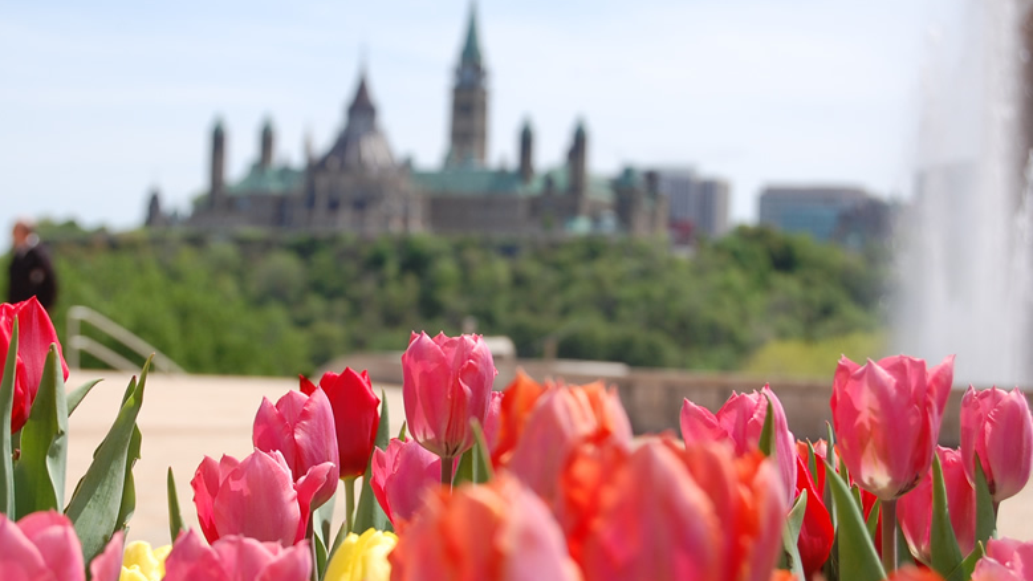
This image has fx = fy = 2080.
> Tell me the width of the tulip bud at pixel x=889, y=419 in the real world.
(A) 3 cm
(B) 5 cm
B
